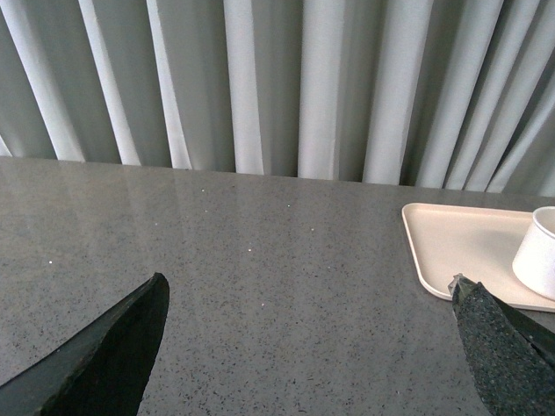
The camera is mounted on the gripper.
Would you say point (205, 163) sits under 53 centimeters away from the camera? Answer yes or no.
No
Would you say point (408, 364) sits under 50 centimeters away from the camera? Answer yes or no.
Yes
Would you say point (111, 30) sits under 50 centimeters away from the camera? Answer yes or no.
No
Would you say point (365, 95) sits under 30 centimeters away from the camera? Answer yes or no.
No
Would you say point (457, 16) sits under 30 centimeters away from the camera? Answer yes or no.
No
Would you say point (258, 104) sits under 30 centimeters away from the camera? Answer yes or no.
No
